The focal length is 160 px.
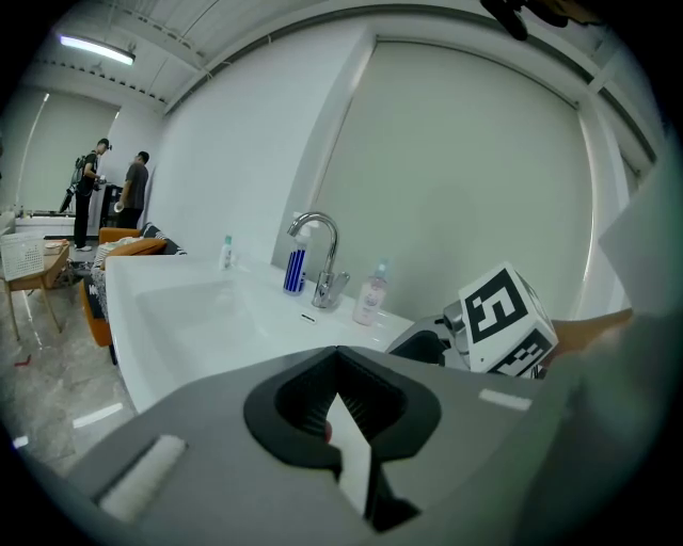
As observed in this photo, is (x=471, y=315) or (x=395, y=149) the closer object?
(x=471, y=315)

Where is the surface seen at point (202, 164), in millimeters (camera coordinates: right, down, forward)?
(-929, -726, 795)

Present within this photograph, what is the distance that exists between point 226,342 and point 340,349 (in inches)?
16.88

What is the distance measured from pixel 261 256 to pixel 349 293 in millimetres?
402

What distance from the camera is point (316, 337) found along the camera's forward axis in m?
0.418

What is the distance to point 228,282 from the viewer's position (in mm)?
470

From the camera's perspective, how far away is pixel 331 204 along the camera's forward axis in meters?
0.695

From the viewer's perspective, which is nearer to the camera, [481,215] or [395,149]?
[481,215]

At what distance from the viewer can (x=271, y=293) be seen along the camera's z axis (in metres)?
0.470

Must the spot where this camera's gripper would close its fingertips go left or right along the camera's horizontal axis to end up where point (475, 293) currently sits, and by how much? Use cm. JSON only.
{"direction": "right", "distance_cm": 12.6}

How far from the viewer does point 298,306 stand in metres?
0.443

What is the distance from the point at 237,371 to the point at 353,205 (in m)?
0.696

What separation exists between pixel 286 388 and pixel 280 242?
618 mm

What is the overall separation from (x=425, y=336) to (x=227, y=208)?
918mm

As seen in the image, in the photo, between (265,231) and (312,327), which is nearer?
(312,327)

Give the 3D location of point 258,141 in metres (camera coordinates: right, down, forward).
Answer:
(-0.380, -0.626, 0.614)

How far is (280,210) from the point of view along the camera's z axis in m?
0.584

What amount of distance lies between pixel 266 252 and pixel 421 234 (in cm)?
62.5

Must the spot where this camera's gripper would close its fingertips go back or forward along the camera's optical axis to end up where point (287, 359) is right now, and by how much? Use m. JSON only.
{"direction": "back", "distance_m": 0.027}

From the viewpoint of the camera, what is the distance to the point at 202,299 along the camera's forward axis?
1.255 feet

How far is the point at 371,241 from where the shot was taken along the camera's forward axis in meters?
0.655

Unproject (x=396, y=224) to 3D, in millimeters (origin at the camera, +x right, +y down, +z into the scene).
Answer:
(241, -185, 620)

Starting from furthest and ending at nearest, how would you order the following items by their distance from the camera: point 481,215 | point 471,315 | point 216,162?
1. point 216,162
2. point 481,215
3. point 471,315

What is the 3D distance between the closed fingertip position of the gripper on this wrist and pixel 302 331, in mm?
356

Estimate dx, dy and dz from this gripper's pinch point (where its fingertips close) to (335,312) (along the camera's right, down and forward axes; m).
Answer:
(-0.013, 0.073, 0.351)

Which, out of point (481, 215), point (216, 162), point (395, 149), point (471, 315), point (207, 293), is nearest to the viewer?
point (471, 315)

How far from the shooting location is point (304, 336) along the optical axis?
426 millimetres
